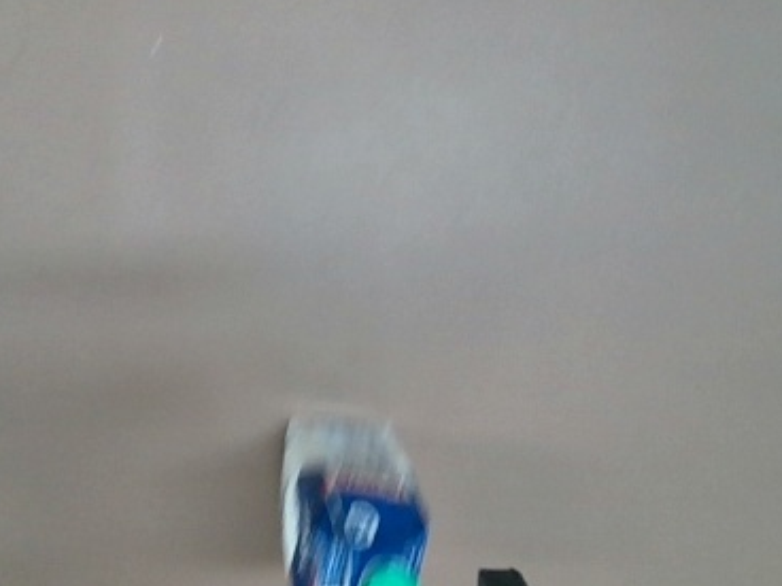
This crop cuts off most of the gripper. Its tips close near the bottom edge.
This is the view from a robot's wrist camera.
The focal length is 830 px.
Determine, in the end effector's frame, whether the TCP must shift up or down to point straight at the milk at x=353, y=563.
down
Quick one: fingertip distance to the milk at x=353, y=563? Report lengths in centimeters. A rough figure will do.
27
